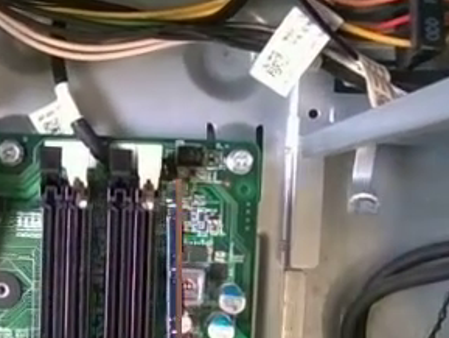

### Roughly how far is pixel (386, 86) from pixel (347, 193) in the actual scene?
0.051 metres.

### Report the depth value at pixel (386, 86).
0.175 metres.

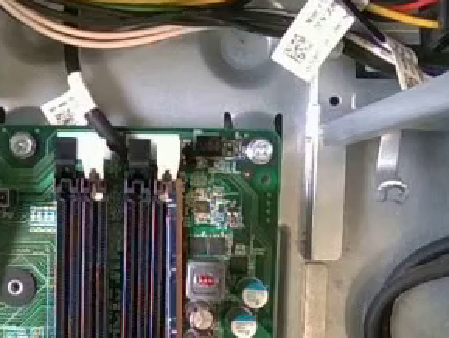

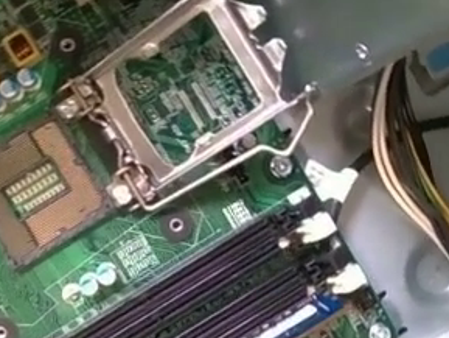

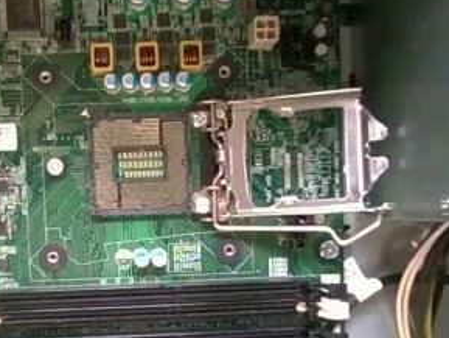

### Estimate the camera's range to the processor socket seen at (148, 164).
0.260 metres.

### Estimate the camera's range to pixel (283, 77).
0.273 metres.

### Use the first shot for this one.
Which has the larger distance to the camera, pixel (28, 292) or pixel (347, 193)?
Pixel (347, 193).

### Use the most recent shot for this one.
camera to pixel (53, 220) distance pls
0.252 metres.

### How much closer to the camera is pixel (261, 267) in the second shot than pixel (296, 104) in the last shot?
0.066 metres.

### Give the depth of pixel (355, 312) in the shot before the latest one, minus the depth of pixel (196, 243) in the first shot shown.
0.039 metres.

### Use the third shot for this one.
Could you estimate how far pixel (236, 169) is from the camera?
0.218 metres.

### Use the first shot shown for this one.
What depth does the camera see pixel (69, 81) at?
0.201 metres.

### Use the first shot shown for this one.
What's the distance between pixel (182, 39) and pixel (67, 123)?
0.045 metres.

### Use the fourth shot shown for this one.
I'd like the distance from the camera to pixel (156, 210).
0.259 metres.

